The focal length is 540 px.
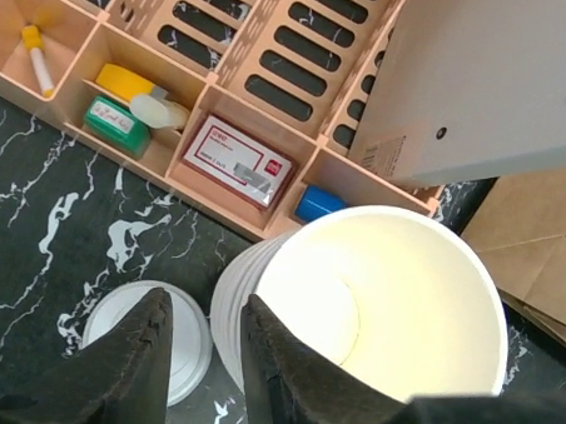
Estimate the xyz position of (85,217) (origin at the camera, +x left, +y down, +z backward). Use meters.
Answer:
(0.152, 0.004, -0.402)

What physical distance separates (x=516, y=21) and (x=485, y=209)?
0.158 m

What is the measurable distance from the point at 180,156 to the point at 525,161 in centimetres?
21.5

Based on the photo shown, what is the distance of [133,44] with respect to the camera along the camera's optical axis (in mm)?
341

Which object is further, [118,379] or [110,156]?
[110,156]

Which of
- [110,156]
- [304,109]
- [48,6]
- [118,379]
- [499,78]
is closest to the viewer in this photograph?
[118,379]

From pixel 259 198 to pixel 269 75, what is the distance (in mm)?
112

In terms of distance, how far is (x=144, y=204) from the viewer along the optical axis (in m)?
0.411

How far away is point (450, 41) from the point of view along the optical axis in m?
0.368

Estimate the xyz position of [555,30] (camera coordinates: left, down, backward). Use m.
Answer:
(-0.129, -0.087, -0.282)

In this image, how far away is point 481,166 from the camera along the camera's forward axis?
0.974 ft

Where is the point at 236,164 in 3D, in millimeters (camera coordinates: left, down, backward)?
(34, -33, -384)

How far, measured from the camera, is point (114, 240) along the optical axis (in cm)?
40.3

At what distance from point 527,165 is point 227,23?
260 mm

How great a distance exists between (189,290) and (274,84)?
17.6cm

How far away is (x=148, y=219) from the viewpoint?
16.14 inches

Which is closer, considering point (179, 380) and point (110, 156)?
point (179, 380)

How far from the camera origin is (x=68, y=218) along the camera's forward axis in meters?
0.400

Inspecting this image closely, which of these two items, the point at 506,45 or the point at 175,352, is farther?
the point at 175,352

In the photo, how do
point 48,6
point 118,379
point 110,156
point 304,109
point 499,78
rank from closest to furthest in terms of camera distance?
point 118,379
point 499,78
point 48,6
point 110,156
point 304,109

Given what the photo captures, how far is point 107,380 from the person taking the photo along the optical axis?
81 millimetres

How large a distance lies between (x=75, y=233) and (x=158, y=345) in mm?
323

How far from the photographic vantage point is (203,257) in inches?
16.25
